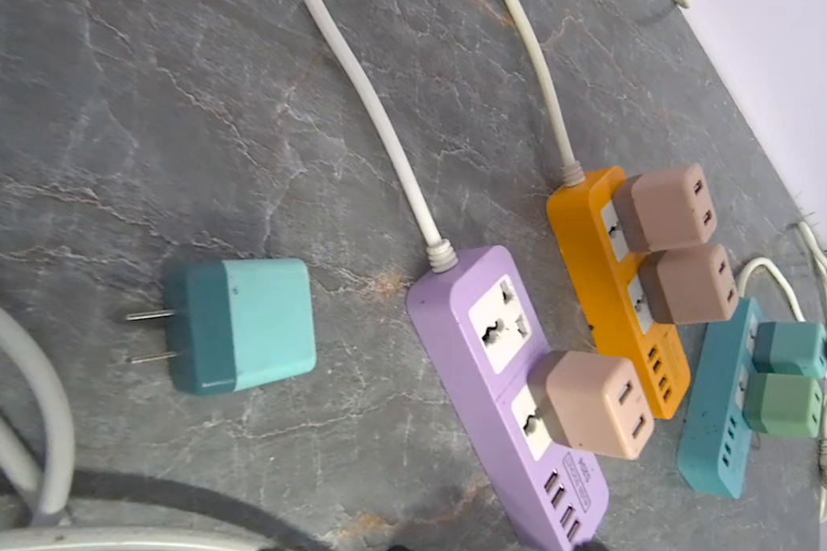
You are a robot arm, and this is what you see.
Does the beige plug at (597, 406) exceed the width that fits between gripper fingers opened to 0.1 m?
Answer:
no
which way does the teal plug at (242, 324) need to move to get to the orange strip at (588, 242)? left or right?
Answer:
right
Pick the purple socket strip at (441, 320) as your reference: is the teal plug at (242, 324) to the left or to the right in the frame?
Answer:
left
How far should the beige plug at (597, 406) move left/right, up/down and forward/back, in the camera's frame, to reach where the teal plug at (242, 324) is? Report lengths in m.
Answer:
0.139 left, 0.039 up, 0.057 back
